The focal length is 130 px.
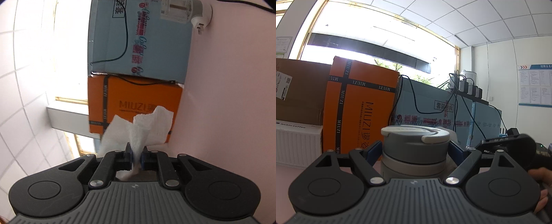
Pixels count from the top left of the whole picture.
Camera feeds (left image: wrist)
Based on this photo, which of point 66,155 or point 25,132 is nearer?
point 25,132

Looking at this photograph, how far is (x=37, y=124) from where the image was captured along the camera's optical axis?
5.887 feet

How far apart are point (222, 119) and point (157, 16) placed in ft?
0.976

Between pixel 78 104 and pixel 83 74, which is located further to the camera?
pixel 83 74

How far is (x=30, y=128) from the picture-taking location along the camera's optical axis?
161.4 cm

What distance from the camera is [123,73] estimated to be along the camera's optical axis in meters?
0.344

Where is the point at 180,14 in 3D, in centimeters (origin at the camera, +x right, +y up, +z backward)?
(9.0, 19.4, -17.9)

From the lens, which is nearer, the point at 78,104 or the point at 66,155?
the point at 78,104

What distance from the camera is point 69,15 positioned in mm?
1908

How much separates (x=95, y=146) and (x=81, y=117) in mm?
1434

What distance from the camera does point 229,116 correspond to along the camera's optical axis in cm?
12.2

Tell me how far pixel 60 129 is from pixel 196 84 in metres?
2.538

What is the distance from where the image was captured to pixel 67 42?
2.240 metres

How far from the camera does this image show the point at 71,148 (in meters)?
3.085

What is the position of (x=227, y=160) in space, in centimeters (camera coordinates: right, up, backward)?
(10.5, -5.1, -11.1)

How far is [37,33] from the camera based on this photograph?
4.295 ft

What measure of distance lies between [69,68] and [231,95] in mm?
3194

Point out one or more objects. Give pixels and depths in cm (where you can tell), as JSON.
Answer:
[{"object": "pink table", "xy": [233, 103], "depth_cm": 11.7}, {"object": "crumpled white paper towel", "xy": [143, 127]}, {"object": "white plug adapter", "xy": [201, 10]}]
